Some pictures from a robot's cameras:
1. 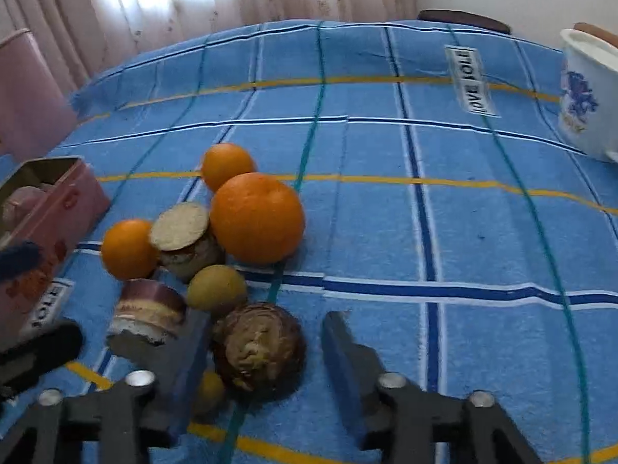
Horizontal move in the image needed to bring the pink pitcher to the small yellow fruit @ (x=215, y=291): right.
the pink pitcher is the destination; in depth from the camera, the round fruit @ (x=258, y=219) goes farther
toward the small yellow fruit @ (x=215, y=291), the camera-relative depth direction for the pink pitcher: closer
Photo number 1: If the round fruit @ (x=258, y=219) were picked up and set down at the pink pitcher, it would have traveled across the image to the left.
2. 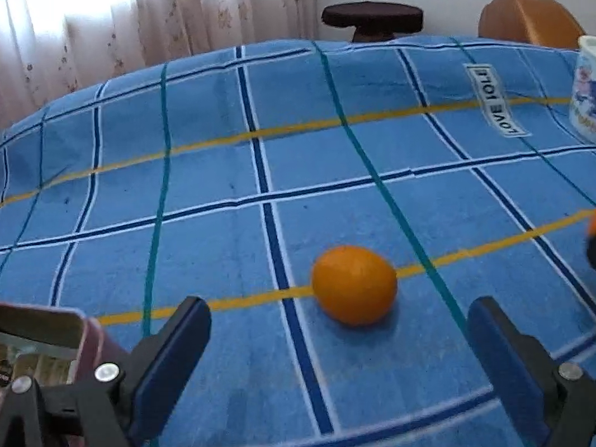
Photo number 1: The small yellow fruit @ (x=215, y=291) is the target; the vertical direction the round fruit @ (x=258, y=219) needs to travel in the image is down.
